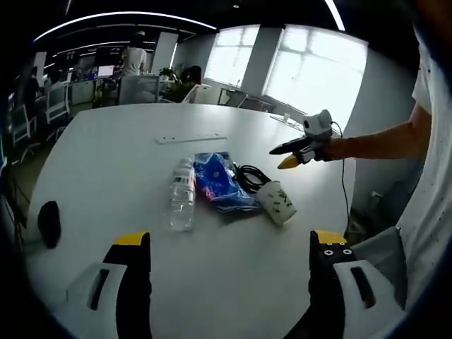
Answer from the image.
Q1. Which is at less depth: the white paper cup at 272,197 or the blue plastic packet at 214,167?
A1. The white paper cup is nearer the lens.

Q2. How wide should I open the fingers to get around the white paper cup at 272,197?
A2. Just about 2.1 inches.

